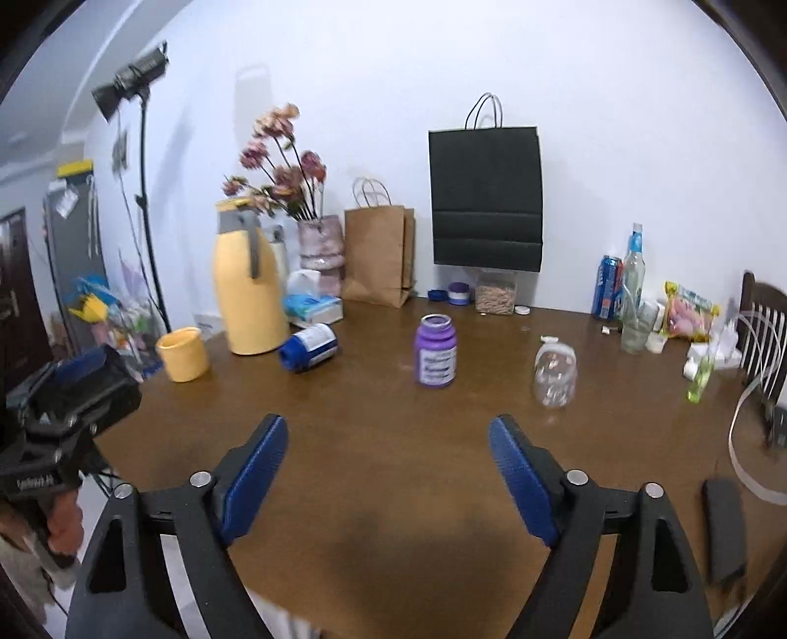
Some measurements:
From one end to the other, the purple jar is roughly 0.109 metres.
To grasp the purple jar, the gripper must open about 0.061 metres.
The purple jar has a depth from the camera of 0.422 metres.
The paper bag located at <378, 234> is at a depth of 0.765 metres.
